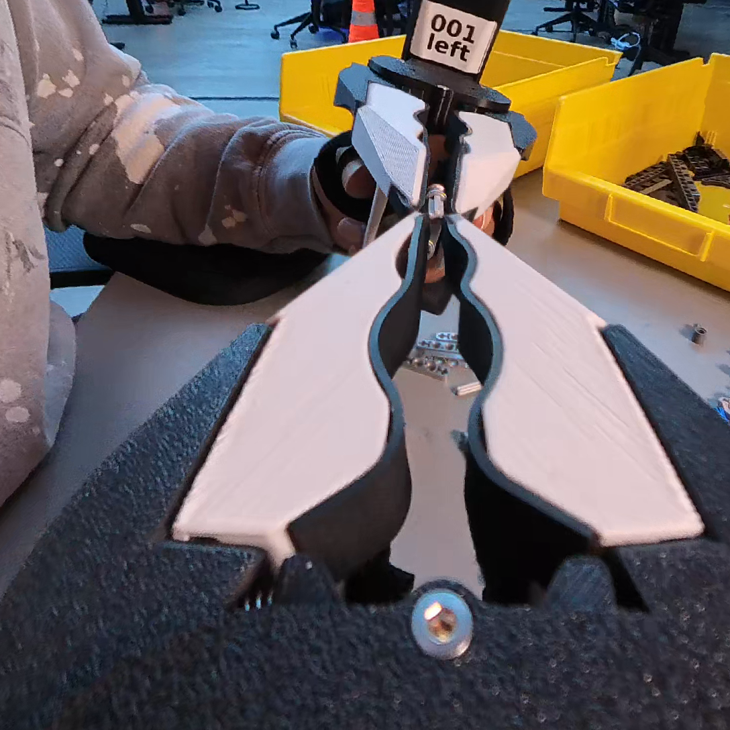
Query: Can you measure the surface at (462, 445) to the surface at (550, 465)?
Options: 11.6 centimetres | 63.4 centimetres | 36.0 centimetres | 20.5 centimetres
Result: 20.5 centimetres
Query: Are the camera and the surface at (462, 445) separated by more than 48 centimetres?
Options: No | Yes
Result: No
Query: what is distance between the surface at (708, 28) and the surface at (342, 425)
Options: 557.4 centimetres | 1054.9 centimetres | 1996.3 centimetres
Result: 557.4 centimetres
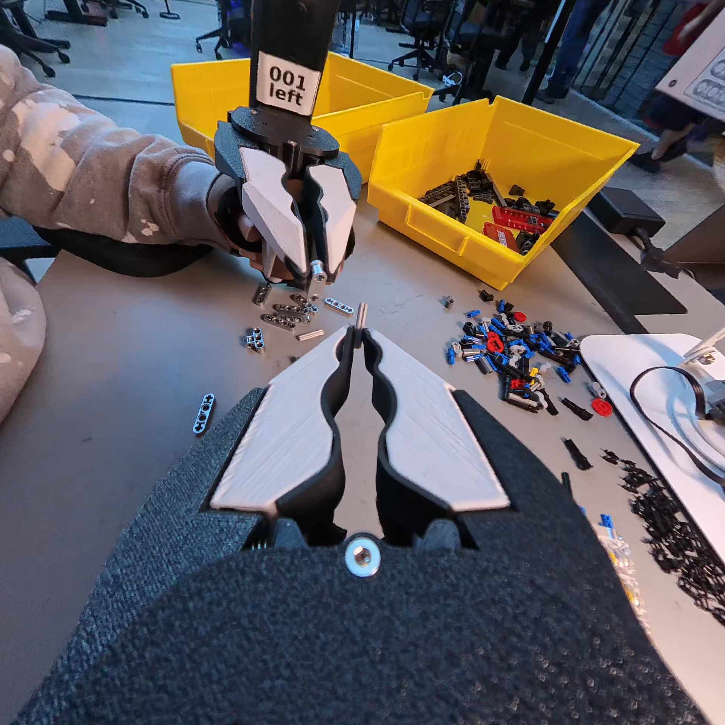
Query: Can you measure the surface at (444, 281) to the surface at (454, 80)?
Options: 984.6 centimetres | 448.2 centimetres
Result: 448.2 centimetres
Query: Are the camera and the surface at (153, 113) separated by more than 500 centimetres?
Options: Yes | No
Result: No
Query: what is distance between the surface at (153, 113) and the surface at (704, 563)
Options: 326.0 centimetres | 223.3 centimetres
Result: 326.0 centimetres
